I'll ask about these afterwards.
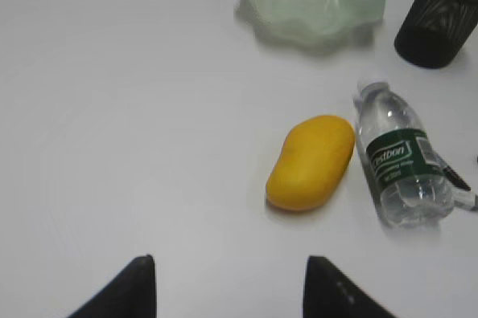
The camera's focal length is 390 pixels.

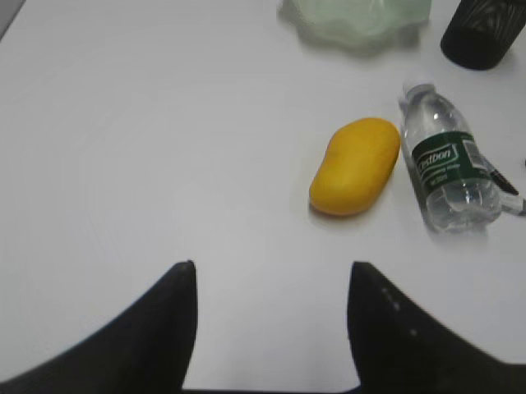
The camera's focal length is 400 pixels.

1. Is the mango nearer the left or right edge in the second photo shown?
right
